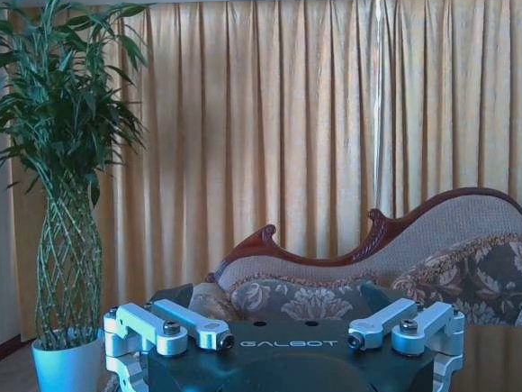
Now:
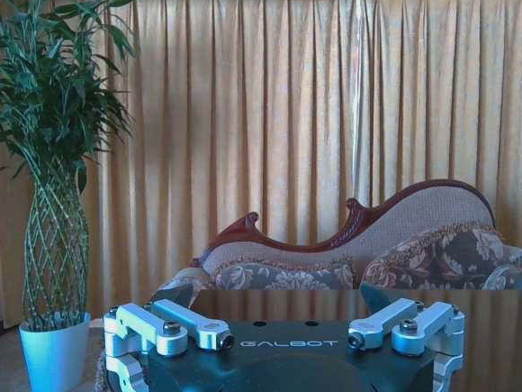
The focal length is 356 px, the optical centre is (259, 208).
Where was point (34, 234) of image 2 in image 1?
[47, 250]
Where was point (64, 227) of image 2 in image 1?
[77, 242]
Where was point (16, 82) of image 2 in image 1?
[28, 96]
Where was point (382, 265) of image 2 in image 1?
[410, 281]
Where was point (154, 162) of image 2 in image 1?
[168, 173]
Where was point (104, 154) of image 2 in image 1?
[118, 166]
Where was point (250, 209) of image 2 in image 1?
[267, 221]
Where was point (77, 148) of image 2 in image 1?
[90, 161]
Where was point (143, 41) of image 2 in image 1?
[156, 51]
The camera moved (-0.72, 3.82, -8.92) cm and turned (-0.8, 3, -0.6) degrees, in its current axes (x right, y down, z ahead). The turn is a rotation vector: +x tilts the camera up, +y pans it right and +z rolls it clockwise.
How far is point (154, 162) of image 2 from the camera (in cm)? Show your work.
In image 1: (168, 173)
Lens distortion: small
Corrected for the turn = (168, 173) rotated by (0.8, -3, 0.6) degrees = (148, 166)
Disparity in x = 148 - 154 = -6 px, too small to triangulate
Depth ~ 248.0 cm
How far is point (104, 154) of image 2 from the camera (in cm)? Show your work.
In image 1: (118, 166)
Lens distortion: small
Corrected for the turn = (118, 166) rotated by (0.8, -3, 0.6) degrees = (96, 158)
Disparity in x = 96 - 104 = -8 px, too small to triangulate
Depth ~ 243.7 cm
